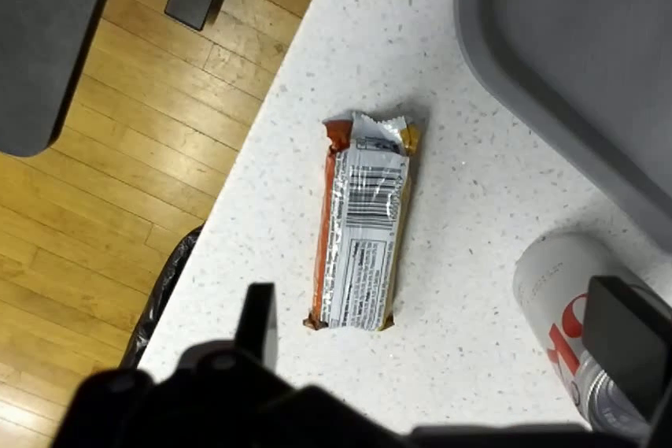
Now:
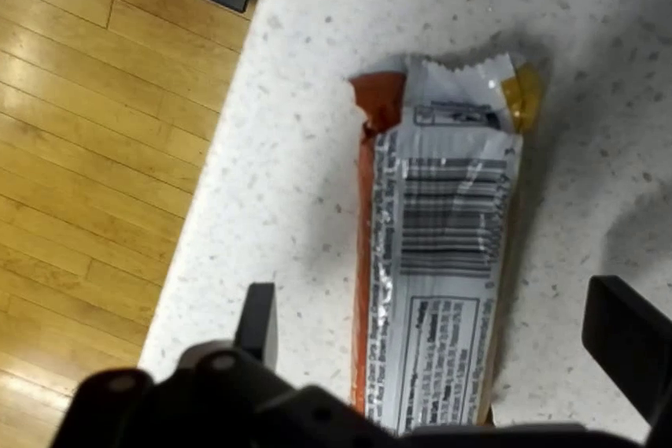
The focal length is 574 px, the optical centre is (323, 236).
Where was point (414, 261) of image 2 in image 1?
[353, 219]
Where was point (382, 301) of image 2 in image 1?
[335, 242]
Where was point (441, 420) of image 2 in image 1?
[364, 313]
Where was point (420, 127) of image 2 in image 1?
[359, 150]
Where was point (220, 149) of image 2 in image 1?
[243, 154]
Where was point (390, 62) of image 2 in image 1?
[345, 114]
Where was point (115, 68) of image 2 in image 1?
hidden
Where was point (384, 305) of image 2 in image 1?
[336, 244]
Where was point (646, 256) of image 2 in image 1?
[476, 225]
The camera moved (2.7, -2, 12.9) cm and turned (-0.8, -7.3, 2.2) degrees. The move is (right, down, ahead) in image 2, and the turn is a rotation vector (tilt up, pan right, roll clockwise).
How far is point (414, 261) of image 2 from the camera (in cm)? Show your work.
Same point in image 1: (353, 219)
Lens distortion: small
Without the rotation = (353, 219) rotated by (0.8, 7.3, -2.2) degrees = (426, 208)
Shift in y = 208 - 261 = -53 px
Pixels from centre = 208 - 236 = -28 px
Depth = (focal length * move down - pixels from centre * move ahead) / shift = (574 * (-2) - (-28) * 12.9) / (-53) = (-1148 - (-361.2)) / (-53) = -786.8 / (-53) = 14.8 cm
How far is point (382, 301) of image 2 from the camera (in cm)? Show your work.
Same point in image 1: (335, 242)
Lens distortion: small
Without the rotation = (335, 242) rotated by (0.8, 7.3, -2.2) degrees = (409, 232)
Shift in y = 232 - 301 = -69 px
Pixels from centre = 232 - 236 = -4 px
Depth = (focal length * move down - pixels from centre * move ahead) / shift = (574 * (-2) - (-4) * 12.9) / (-69) = (-1148 - (-51.6)) / (-69) = -1096.4 / (-69) = 15.9 cm
